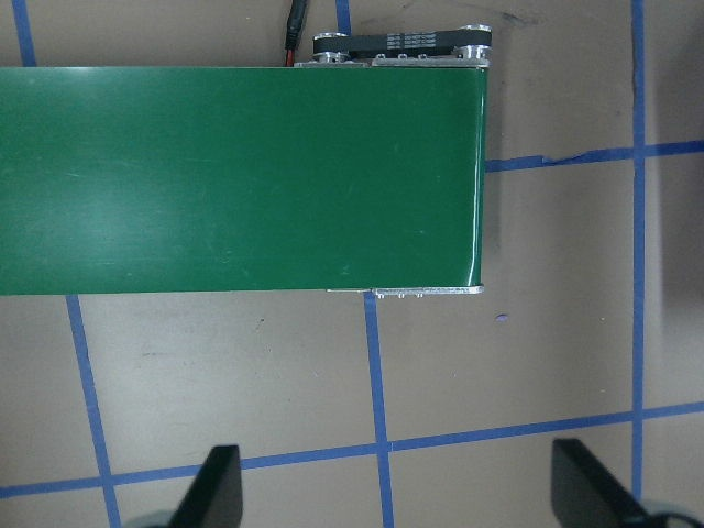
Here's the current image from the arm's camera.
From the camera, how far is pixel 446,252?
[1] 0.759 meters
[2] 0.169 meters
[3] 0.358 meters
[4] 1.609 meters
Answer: 3
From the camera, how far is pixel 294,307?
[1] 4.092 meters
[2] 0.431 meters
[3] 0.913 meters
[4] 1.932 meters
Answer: 2
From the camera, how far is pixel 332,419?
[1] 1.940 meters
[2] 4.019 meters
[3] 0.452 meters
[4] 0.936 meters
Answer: 3
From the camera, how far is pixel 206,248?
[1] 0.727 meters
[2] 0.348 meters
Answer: 2
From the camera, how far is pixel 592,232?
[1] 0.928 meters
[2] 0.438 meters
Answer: 2
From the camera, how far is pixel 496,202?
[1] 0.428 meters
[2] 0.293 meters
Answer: 1
